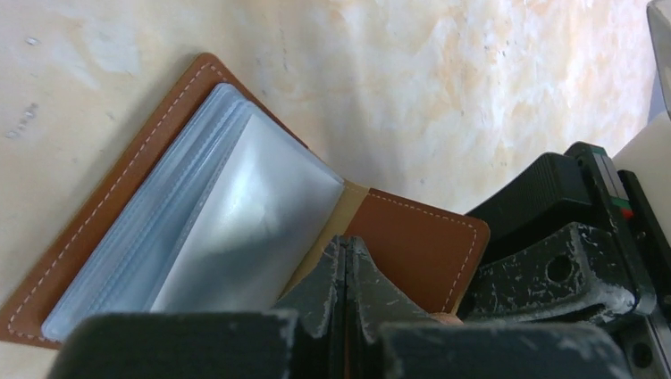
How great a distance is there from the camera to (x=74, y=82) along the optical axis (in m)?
0.114

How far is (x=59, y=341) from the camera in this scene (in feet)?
0.383

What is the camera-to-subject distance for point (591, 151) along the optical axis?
0.406 ft

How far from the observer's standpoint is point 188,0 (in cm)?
12.9

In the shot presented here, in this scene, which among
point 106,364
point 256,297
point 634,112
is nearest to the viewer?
point 106,364

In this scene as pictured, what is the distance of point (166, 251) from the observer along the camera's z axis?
0.126 m

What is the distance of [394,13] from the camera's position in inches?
7.22

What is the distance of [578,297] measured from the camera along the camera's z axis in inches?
3.68

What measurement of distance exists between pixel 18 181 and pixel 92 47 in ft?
0.143

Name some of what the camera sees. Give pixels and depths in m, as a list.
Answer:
- card holder (229, 205): 0.135 m

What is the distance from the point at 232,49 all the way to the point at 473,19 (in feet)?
0.488

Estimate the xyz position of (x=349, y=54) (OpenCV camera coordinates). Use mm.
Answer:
(6, -60, 172)

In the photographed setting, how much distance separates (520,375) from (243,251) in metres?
0.123

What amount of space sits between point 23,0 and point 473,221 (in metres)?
0.146

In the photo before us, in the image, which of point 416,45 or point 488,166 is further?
point 488,166

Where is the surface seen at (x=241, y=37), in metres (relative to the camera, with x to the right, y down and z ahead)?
(-0.034, -0.055, 0.141)

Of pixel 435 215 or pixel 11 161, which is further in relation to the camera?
pixel 435 215

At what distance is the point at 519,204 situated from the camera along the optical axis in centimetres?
12.4
